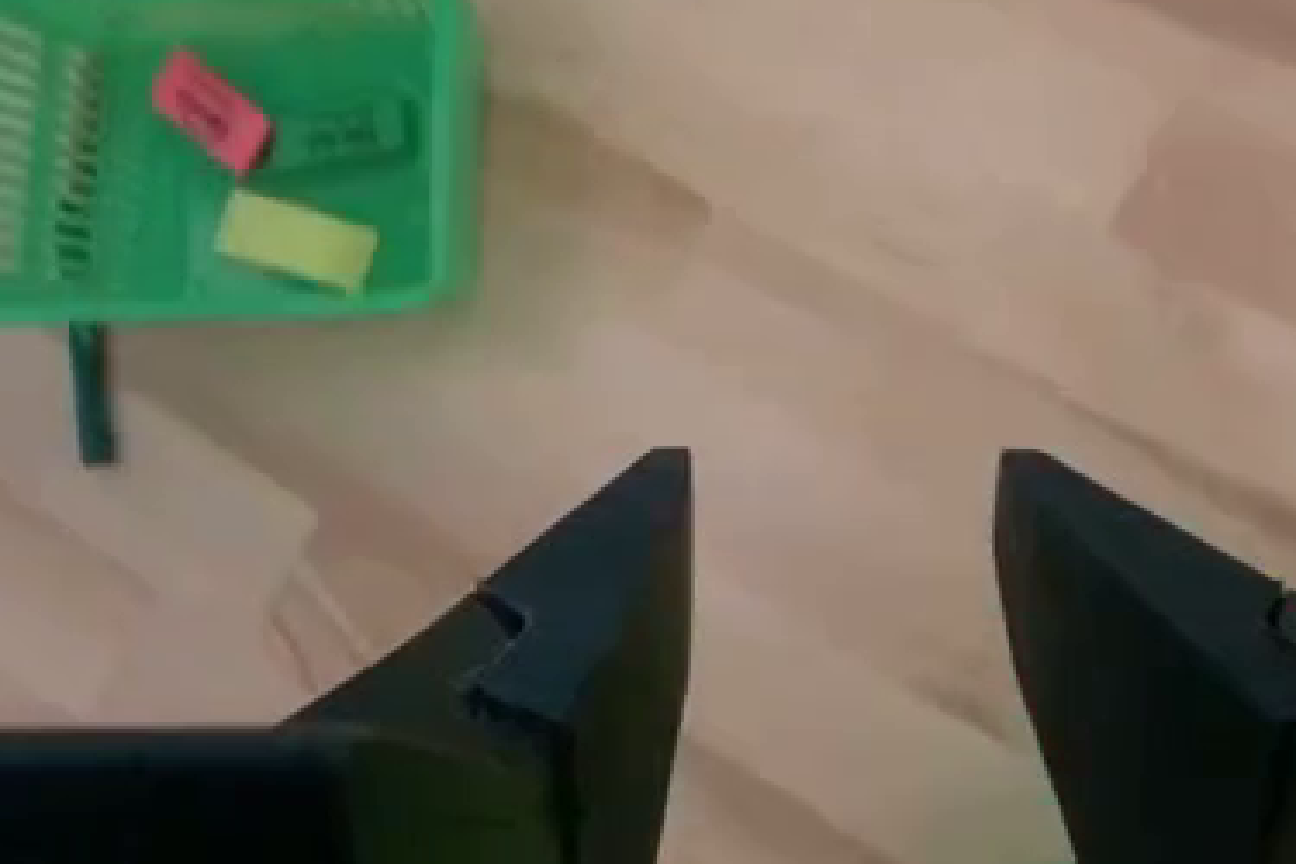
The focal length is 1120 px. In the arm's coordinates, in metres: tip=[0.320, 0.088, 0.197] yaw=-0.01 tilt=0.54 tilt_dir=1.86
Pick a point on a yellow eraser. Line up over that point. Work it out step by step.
Yellow eraser: at (281, 236)
Where the gripper would land: (915, 479)
Gap right in the image ≈ -0.192 m
Gap up in the image ≈ 0.073 m
Image right, in the arm's axes = (cos(yaw), sin(yaw)) = (cos(-0.01), sin(-0.01)) = (1.000, -0.010)
Image up, in the arm's axes = (-sin(yaw), cos(yaw)) = (0.010, 1.000)
Move = gap right × image right + gap up × image up = -0.192 × (1.000, -0.010) + 0.073 × (0.010, 1.000) = (-0.191, 0.075) m
New position = tip + move = (0.320, 0.088) + (-0.191, 0.075) = (0.129, 0.163) m
Distance to move = √((-0.191)² + 0.075²) = 0.205 m
Lined up before the move (within 0.02 m)? 0.205 ≥ 0.02, so no
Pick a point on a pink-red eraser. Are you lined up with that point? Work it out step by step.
Pink-red eraser: at (202, 105)
Where the gripper would land: (915, 479)
Gap right in the image ≈ -0.220 m
Gap up in the image ≈ 0.116 m
Image right, in the arm's axes = (cos(yaw), sin(yaw)) = (cos(-0.01), sin(-0.01)) = (1.000, -0.010)
Image up, in the arm's axes = (-sin(yaw), cos(yaw)) = (0.010, 1.000)
Move = gap right × image right + gap up × image up = -0.220 × (1.000, -0.010) + 0.116 × (0.010, 1.000) = (-0.219, 0.118) m
New position = tip + move = (0.320, 0.088) + (-0.219, 0.118) = (0.101, 0.206) m
Distance to move = √((-0.219)² + 0.118²) = 0.249 m
Lined up (within 0.02 m)? 0.249 ≥ 0.02, so no
